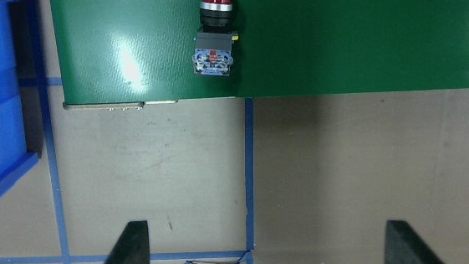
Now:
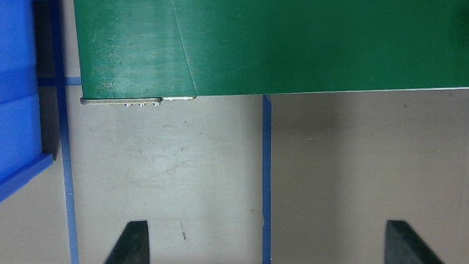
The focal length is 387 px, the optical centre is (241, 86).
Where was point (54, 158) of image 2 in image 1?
[39, 157]
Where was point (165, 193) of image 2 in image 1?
[151, 187]
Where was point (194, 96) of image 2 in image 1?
[176, 100]
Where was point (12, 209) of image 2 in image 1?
[0, 206]
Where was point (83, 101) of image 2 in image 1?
[65, 107]
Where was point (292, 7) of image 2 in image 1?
[272, 13]
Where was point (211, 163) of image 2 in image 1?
[195, 158]
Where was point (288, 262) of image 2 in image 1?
[270, 247]
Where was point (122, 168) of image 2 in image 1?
[108, 165]
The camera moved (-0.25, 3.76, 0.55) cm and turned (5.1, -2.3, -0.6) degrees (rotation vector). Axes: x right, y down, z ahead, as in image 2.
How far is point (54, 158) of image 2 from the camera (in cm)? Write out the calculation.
In image 1: (39, 157)
Lens distortion: small
Without the rotation = (39, 157) rotated by (-5.1, 2.3, 0.6) degrees = (54, 189)
Shift in y = 189 - 158 = 31 px
Pixels from centre = 189 - 86 = 103 px
Depth = (focal length * move down - pixels from centre * move ahead) / shift = (387 * 3.76 - 103 * 0.55) / 31 = (1455.12 - 56.65) / 31 = 1398.47 / 31 = 45.1 cm
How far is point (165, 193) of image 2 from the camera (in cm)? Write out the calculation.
In image 1: (151, 187)
Lens distortion: small
Without the rotation = (151, 187) rotated by (-5.1, 2.3, 0.6) degrees = (164, 223)
Shift in y = 223 - 193 = 30 px
Pixels from centre = 223 - 86 = 137 px
Depth = (focal length * move down - pixels from centre * move ahead) / shift = (387 * 3.76 - 137 * 0.55) / 30 = (1455.12 - 75.35) / 30 = 1379.77 / 30 = 46.0 cm
